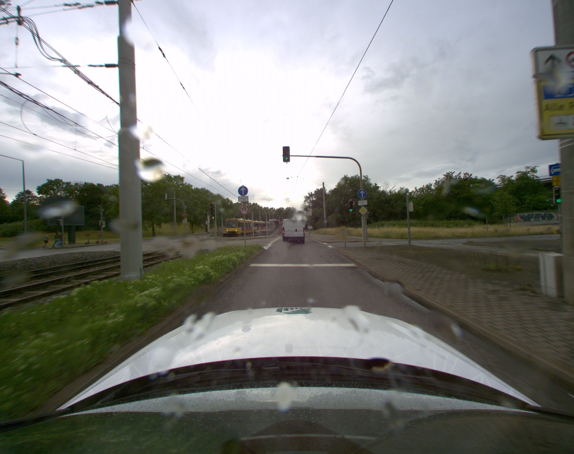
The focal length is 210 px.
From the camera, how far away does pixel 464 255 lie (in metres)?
9.13

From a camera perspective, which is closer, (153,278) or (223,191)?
(153,278)

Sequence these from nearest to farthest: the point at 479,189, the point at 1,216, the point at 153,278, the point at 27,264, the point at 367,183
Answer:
the point at 153,278 < the point at 27,264 < the point at 479,189 < the point at 367,183 < the point at 1,216

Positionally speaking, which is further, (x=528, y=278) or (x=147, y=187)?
(x=147, y=187)

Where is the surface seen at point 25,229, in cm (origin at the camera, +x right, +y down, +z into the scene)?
(-6151, 87, 4974)

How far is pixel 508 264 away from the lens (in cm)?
663

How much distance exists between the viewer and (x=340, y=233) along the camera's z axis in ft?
105

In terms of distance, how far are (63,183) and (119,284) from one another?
8360 cm

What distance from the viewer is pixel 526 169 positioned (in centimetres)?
1172

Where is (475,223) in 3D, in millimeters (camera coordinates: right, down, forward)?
(28284, -306, 33015)

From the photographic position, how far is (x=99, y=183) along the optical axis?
193 ft

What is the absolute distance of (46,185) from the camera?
58.3 metres

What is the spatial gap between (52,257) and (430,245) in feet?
71.9

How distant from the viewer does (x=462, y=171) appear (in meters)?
45.4

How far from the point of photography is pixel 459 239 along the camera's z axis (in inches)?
697

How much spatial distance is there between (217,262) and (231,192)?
6.60 meters

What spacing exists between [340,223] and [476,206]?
2396 centimetres

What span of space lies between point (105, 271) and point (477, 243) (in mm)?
20745

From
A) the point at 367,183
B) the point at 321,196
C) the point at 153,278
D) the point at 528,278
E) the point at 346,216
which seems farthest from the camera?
the point at 321,196

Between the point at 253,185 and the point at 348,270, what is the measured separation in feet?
26.0

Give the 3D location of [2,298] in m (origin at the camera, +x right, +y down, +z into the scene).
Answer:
(-7.24, 1.81, 5.40)

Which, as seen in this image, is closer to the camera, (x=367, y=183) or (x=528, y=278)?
(x=528, y=278)

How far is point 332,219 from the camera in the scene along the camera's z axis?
5210cm
